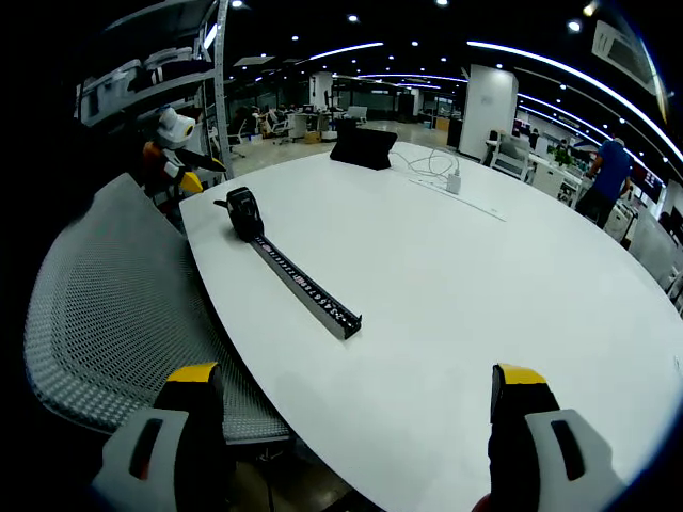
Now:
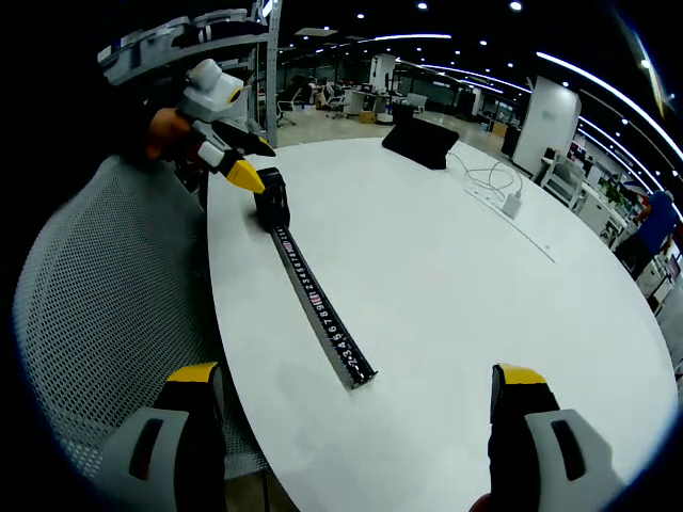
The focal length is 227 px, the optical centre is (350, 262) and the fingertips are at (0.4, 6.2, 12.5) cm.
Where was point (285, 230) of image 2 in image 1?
[261, 237]
